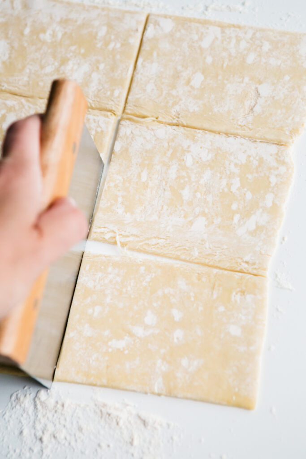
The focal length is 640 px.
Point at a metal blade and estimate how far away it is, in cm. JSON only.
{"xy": [63, 270], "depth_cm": 35.0}
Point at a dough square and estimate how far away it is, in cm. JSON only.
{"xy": [166, 329], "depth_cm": 37.2}
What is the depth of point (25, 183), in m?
0.272
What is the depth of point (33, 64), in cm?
42.6
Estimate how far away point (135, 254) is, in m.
0.388
